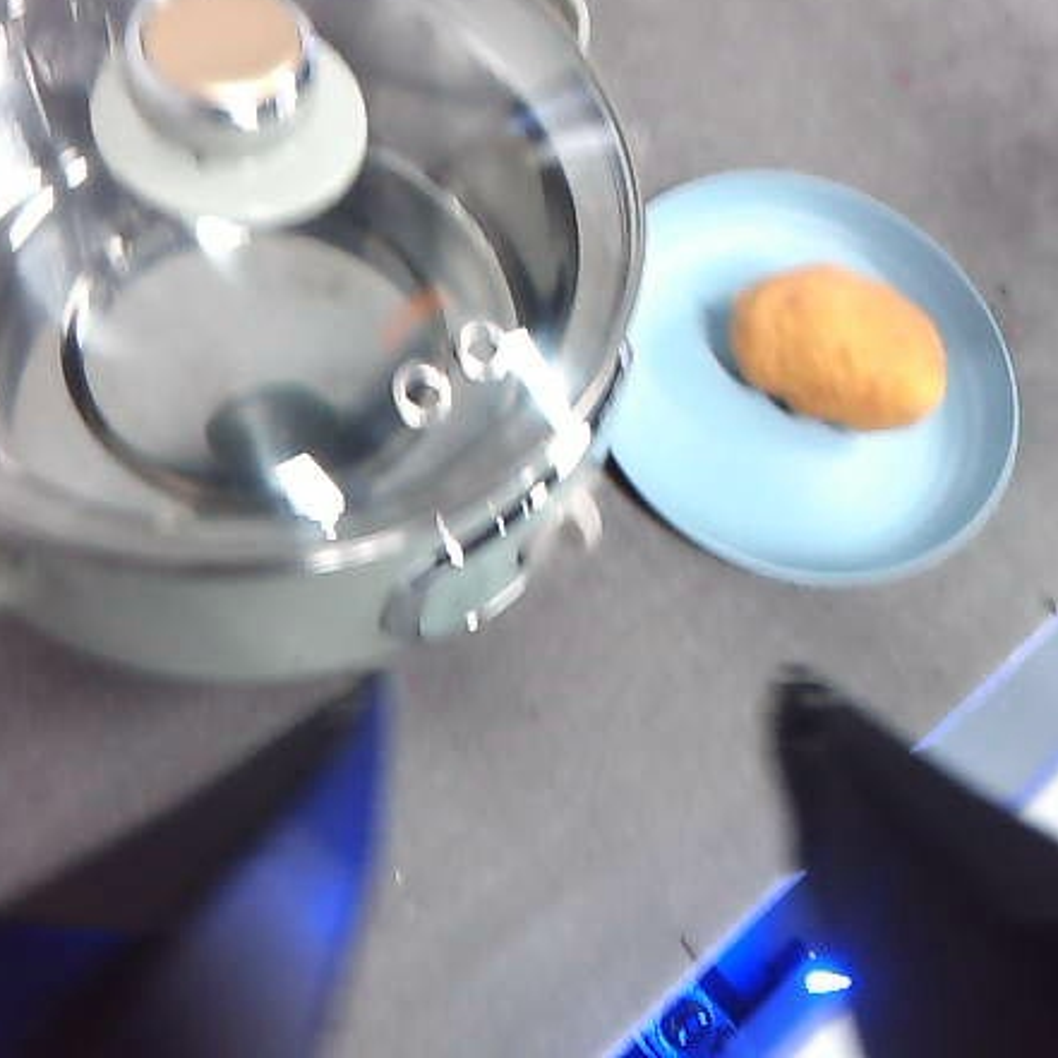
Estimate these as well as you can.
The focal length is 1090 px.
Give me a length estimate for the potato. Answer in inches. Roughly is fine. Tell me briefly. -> Taking its longest dimension, the potato measures about 4 inches.
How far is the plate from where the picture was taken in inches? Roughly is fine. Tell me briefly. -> The camera depth at the plate is 18 inches.
